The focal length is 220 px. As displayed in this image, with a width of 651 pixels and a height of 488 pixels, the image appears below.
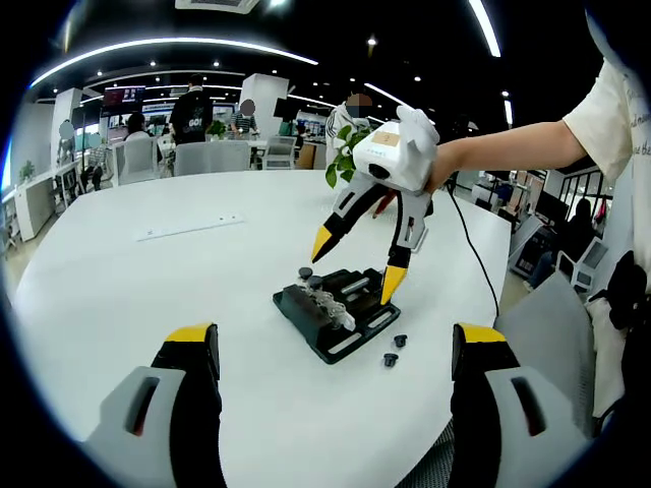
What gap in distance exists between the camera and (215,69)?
11.986 ft

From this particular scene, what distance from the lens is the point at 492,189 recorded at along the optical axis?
11.662 feet

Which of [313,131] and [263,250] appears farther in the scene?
[313,131]

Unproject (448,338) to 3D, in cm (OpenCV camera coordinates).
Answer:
(18.0, 16.4, 26.8)

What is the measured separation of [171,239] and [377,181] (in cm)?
44.1

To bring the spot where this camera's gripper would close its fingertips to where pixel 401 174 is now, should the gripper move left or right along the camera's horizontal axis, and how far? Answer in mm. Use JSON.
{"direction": "right", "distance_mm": 59}

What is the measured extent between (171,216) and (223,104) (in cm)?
609.8

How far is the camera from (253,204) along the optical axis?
2.098 feet

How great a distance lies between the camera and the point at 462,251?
576mm

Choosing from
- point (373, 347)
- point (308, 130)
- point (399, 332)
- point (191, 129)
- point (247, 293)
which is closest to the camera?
point (373, 347)

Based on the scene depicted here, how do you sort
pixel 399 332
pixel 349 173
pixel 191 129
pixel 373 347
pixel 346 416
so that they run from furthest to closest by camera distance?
pixel 191 129, pixel 349 173, pixel 399 332, pixel 373 347, pixel 346 416

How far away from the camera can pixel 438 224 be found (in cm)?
77.7

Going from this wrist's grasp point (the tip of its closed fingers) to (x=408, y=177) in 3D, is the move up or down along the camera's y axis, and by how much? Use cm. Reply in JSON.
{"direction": "up", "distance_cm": 11.0}

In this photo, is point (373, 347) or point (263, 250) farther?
point (263, 250)

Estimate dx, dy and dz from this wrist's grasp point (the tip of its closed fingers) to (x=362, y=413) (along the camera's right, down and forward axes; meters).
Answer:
(0.028, 0.129, 0.046)

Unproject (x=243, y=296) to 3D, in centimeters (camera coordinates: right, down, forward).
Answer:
(-13.3, 9.6, 29.4)

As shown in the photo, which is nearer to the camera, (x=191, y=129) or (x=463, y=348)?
(x=463, y=348)

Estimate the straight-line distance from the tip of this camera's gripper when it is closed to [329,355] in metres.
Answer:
0.138

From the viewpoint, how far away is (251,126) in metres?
3.627

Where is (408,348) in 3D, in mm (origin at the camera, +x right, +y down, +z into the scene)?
(105, 158, 250)

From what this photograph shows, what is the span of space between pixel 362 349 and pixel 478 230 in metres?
0.877

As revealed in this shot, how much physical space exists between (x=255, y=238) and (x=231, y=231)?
0.069m

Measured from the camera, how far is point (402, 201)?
0.741 ft

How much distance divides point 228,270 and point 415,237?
0.301 metres

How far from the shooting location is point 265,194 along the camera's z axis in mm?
747

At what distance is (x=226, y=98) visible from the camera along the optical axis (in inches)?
190.73

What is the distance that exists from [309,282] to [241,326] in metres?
0.111
